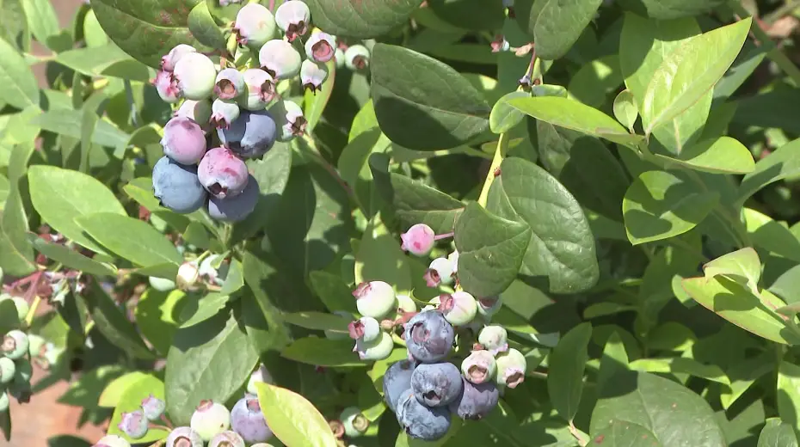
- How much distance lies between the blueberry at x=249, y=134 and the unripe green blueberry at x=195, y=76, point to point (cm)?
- 1.9 centimetres
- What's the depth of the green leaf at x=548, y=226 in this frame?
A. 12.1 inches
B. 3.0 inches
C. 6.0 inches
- A
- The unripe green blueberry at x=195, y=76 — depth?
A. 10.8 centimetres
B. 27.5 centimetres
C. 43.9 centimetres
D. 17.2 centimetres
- B
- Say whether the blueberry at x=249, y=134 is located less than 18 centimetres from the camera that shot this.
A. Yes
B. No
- B
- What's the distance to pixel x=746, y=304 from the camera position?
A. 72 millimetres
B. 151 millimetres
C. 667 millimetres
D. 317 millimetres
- D
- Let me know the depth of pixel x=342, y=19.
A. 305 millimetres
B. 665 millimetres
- A
